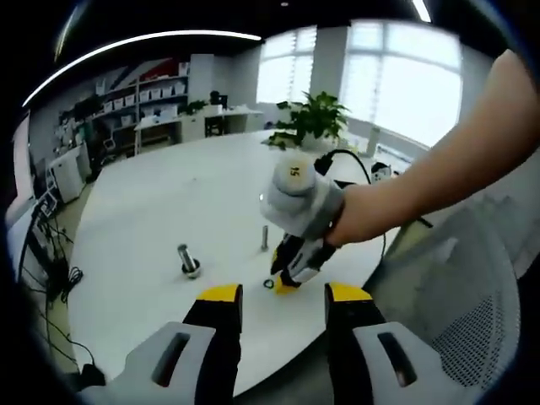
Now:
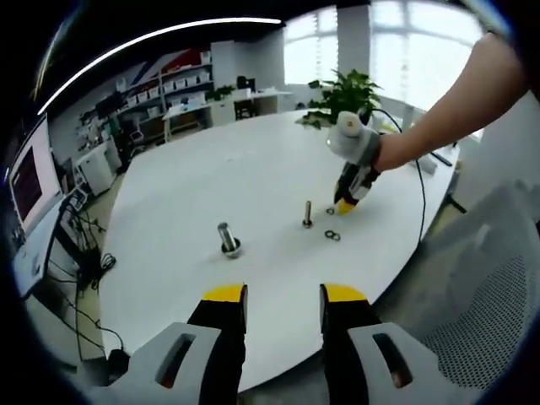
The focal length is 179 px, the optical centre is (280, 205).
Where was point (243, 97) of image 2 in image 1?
[214, 113]
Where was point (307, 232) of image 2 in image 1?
[264, 255]
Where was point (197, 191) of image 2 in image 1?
[161, 209]
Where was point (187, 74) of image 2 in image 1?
[163, 85]
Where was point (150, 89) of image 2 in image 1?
[127, 96]
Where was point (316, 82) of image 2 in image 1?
[285, 103]
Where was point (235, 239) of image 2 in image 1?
[195, 260]
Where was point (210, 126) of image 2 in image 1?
[179, 141]
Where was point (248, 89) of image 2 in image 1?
[220, 106]
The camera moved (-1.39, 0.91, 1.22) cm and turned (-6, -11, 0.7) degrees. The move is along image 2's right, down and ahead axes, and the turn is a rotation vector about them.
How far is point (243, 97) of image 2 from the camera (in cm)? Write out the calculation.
Match in image 1: (214, 113)
Lens distortion: too large to triangulate
Depth by eye ≈ 254.7 cm
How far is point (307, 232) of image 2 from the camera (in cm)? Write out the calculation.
Match in image 1: (264, 255)
Lens distortion: small
With the camera's turn undone = (264, 255) rotated by (6, 11, -0.7) degrees = (299, 235)
Disparity in x = 299 − 307 = -8 px, too small to triangulate
Depth by eye ≈ 34.2 cm
